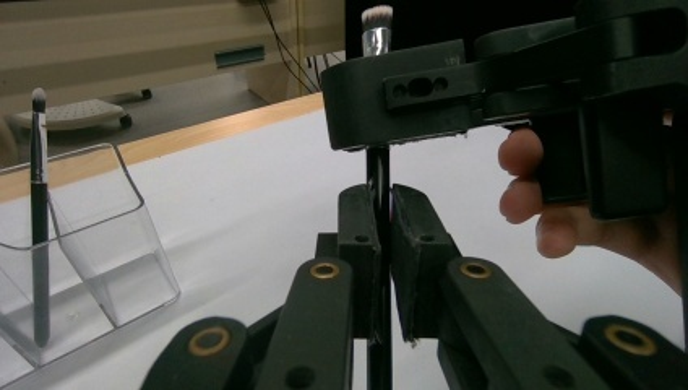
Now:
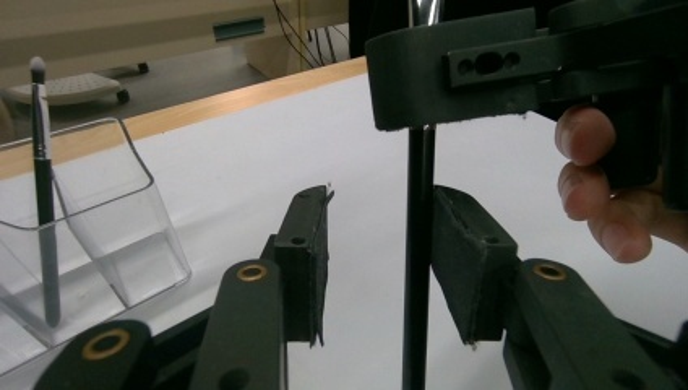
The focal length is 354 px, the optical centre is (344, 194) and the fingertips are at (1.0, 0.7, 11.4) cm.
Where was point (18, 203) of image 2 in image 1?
[15, 225]
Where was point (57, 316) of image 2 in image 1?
[46, 336]
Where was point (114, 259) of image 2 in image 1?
[105, 279]
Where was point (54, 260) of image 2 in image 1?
[45, 280]
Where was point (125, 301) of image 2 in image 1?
[114, 321]
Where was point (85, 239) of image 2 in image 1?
[76, 260]
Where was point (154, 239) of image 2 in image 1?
[145, 260]
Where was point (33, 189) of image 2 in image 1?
[29, 211]
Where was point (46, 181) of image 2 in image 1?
[41, 203]
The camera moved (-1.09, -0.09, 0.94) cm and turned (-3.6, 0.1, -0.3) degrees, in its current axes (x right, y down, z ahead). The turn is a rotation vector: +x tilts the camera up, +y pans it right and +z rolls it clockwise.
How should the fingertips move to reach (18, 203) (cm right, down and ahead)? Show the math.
Same point in image 1: (15, 225)
Lens distortion: small
With the camera's turn undone = (15, 225) rotated by (3.6, -0.1, 0.3) degrees = (15, 201)
Shift in x = 15 - 18 = -3 px, too small to triangulate
Depth by eye ≈ 20.1 cm
Right of the camera ≈ -18.8 cm
Down from the camera ≈ 0.5 cm
Offset = (right, down, depth) - fingertips = (-18.8, 0.5, 20.1) - (1.0, 0.7, 11.4) = (-19.8, -0.2, 8.7) cm
Would the fingertips close on that exact spot? no
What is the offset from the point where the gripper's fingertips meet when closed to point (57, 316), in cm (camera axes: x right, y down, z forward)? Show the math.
Same point in image 1: (46, 336)
Lens distortion: small
With the camera's turn undone = (46, 336) rotated by (3.6, -0.1, 0.3) degrees = (51, 309)
Shift in y = 309 - 316 = -7 px, too small to triangulate
Depth by eye ≈ 19.6 cm
Right of the camera ≈ -16.1 cm
Down from the camera ≈ 6.8 cm
Offset = (right, down, depth) - fingertips = (-16.1, 6.8, 19.6) - (1.0, 0.7, 11.4) = (-17.1, 6.1, 8.2) cm
Would the fingertips close on that exact spot? no
